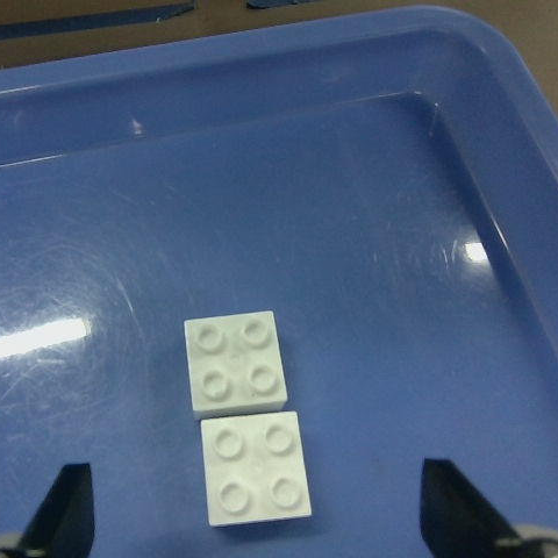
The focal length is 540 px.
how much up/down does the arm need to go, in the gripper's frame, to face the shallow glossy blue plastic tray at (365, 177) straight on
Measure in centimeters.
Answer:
9.6 cm up.
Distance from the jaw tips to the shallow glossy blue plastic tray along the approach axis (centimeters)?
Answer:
About 8.4 cm.
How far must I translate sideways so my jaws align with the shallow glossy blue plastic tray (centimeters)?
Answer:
5.4 cm right.
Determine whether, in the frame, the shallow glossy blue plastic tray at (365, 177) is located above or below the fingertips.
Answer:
Above.
